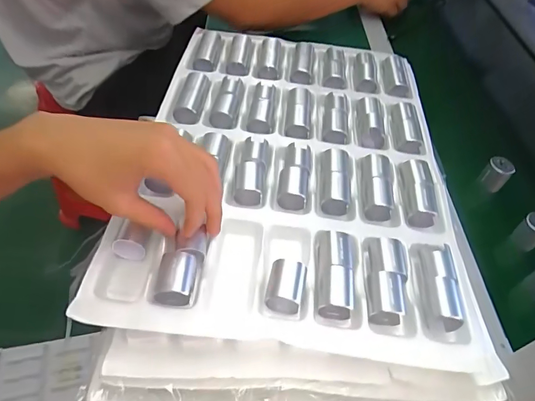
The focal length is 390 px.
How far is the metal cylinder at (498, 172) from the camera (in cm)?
51.2
